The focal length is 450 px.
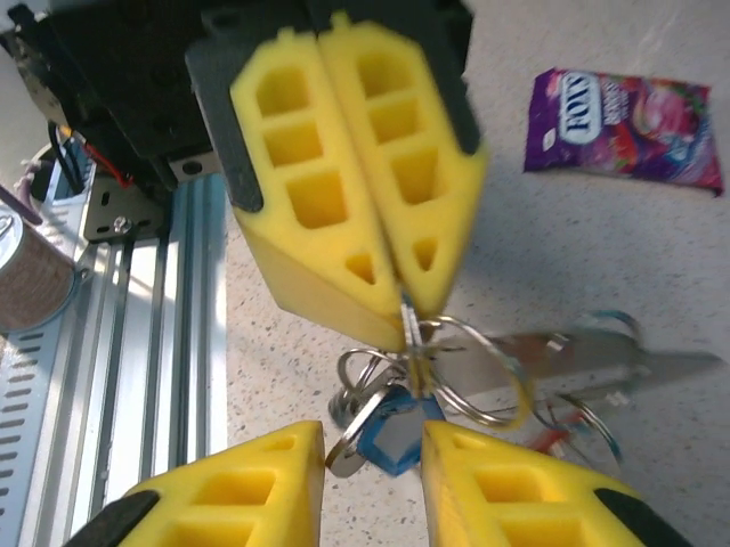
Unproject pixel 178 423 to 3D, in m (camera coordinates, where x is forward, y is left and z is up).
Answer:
(0.304, 0.129, -0.100)

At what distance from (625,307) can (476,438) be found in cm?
31.1

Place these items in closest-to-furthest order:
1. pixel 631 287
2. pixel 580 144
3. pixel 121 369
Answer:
pixel 121 369, pixel 631 287, pixel 580 144

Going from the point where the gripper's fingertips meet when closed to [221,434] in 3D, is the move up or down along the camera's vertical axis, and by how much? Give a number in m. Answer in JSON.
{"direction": "down", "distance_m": 0.071}

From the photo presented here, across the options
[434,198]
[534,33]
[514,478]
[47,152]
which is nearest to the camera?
[514,478]

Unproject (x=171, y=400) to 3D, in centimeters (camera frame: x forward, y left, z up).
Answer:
(31.2, 13.7, -8.6)

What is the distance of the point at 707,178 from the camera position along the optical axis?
37.6cm

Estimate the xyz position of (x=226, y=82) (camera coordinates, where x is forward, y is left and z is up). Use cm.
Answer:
(8.7, 2.7, 3.8)

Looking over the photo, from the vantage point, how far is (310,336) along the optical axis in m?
0.331

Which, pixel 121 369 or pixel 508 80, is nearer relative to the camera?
pixel 121 369

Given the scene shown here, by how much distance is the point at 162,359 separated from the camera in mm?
327

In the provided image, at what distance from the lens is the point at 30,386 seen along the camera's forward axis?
1.040ft

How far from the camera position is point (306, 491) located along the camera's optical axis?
70 millimetres

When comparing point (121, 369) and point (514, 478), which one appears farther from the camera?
point (121, 369)

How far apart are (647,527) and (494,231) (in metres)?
0.335

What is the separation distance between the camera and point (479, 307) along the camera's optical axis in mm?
340

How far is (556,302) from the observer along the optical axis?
340 millimetres

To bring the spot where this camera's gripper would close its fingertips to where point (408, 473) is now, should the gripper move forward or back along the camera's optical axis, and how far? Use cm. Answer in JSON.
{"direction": "forward", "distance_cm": 18.9}

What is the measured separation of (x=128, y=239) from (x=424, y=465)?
1.208 feet

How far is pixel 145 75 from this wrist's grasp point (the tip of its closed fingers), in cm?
10.0

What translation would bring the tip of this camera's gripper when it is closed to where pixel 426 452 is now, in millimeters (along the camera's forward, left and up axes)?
(-6, -10, 1)

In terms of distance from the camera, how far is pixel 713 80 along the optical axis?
1.524 feet

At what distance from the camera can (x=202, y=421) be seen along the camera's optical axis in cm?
30.5

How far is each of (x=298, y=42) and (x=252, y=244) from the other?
0.042 meters

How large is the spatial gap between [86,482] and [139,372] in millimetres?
76

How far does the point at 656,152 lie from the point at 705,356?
0.177 meters

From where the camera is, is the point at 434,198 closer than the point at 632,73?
Yes
